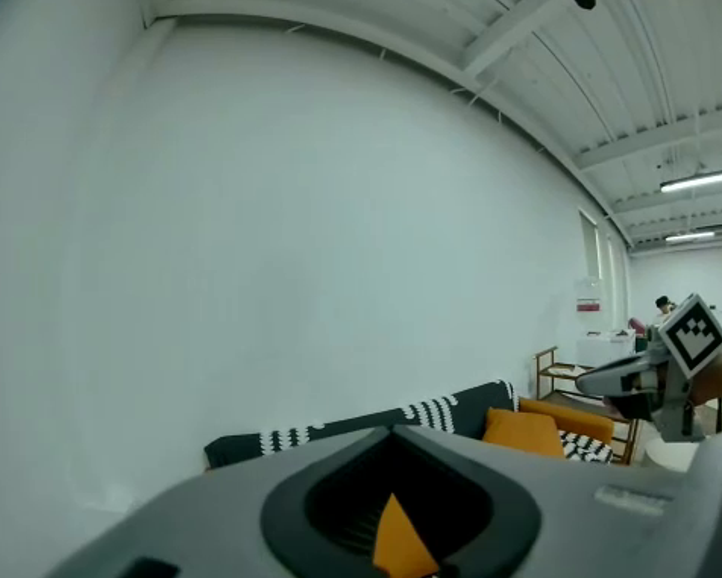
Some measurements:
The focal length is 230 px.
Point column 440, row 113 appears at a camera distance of 128.3 cm.
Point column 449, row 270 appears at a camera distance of 112.5 cm.
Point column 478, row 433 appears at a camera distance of 92.9 cm.
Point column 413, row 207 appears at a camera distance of 109.0 cm.
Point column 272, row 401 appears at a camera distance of 76.2 cm.
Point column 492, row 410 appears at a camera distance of 98.9 cm.
